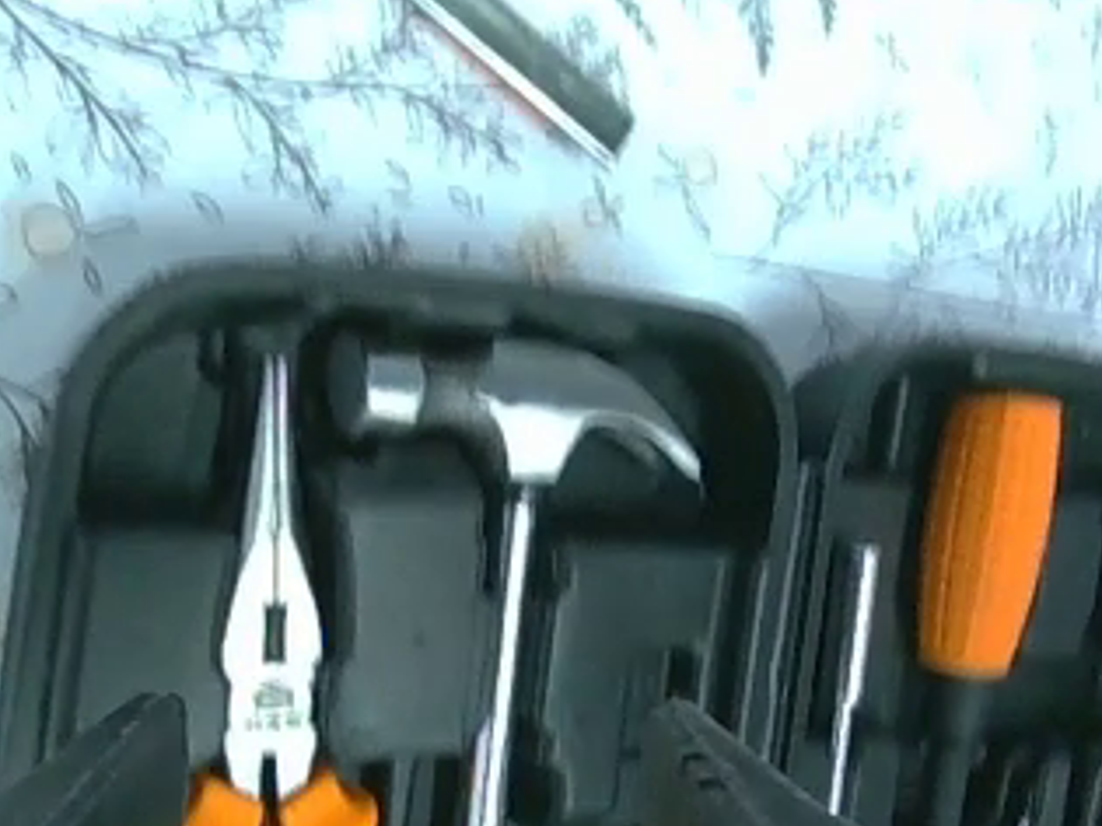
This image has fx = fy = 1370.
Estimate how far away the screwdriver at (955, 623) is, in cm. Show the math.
Physical span: about 2.3 cm
Endpoints: (917, 616), (1020, 637)
Span in pixels = sqrt((1020 - 917)^2 + (637 - 616)^2) = 105 px
Depth = focal length * physical span / span in pixels = 1370 * 2.3 / 105 = 30.0 cm
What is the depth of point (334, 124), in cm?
24.1
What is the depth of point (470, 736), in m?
0.247
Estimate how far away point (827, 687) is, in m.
0.290
